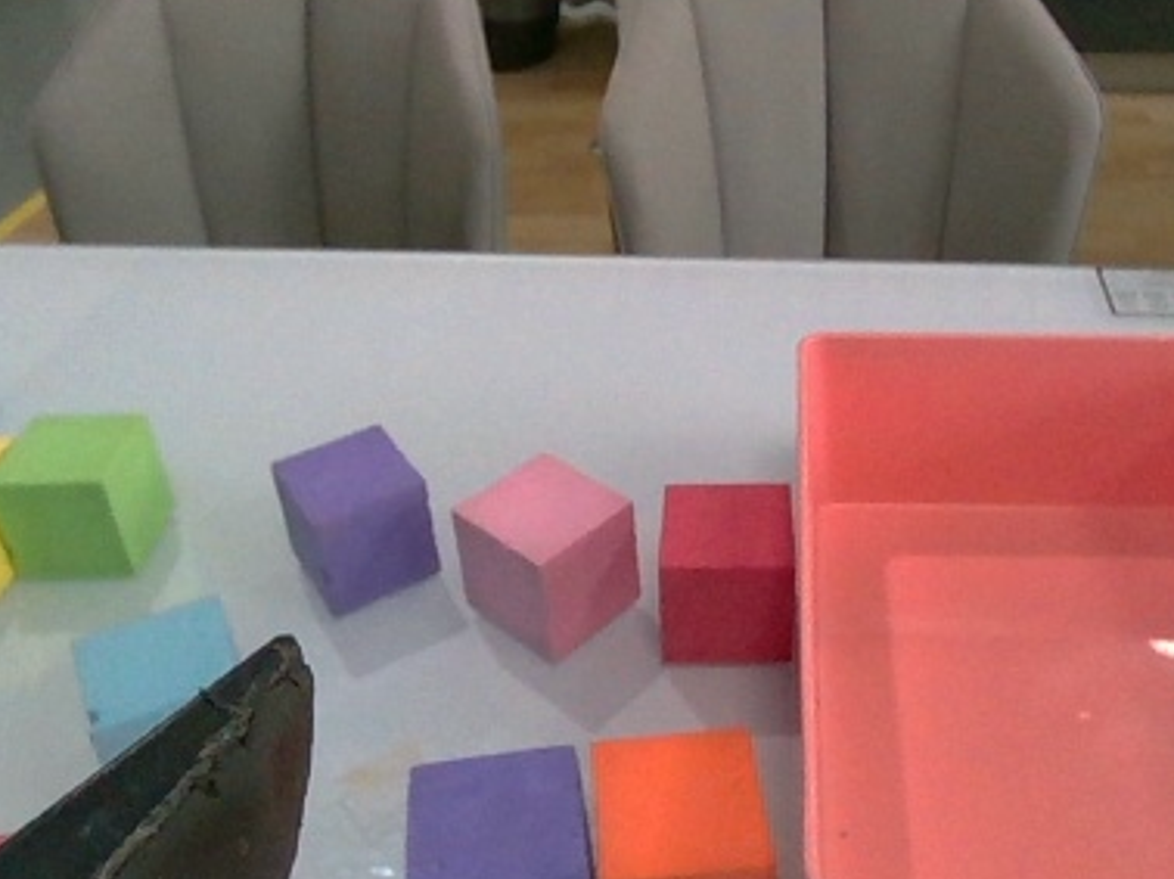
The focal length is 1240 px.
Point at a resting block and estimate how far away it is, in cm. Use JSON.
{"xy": [551, 538], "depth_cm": 55.8}
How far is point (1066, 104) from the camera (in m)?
1.094
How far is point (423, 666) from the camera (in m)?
0.579
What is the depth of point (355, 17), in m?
1.143
